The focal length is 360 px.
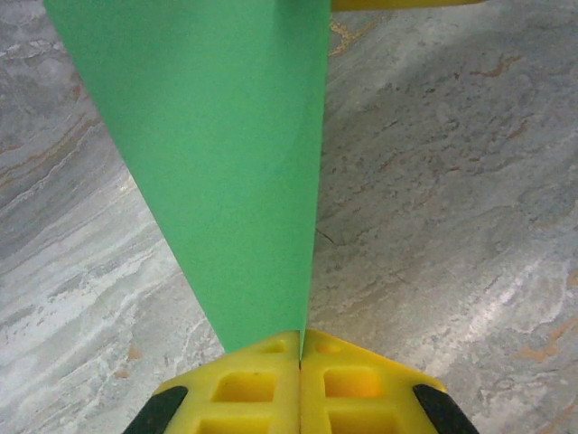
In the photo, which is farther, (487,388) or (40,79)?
(40,79)

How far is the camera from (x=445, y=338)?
4.25 inches

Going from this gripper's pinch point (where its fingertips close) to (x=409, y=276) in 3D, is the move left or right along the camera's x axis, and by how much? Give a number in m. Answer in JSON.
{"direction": "right", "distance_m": 0.035}

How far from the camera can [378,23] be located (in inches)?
4.66

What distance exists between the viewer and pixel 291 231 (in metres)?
0.11

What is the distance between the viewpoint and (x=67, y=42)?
0.13 metres

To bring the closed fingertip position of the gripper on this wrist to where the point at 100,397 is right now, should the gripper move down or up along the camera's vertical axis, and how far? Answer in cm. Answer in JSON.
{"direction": "down", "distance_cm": 2.5}

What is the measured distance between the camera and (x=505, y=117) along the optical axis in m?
0.11

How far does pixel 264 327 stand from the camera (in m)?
0.11

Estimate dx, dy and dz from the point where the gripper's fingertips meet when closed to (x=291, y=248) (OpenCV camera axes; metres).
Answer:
(-0.002, -0.025, 0.020)

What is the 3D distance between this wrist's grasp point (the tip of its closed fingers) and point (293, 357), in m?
0.02

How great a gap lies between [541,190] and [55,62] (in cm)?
17.3

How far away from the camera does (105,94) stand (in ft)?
0.41

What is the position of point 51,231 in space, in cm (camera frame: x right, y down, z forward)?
(-8.5, 0.5, 12.3)

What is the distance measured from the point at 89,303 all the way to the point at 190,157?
60mm

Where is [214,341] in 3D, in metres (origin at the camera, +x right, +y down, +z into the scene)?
(-0.026, 0.040, 0.115)

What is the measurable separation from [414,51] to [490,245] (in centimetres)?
6.7

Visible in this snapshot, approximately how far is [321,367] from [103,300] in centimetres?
8.5

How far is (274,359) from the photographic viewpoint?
0.07m

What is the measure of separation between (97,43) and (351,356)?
13.4 cm

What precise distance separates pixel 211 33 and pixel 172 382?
0.11 m

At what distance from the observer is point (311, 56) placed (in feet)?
0.39

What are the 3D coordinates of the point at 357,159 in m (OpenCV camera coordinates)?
(0.021, -0.019, 0.115)
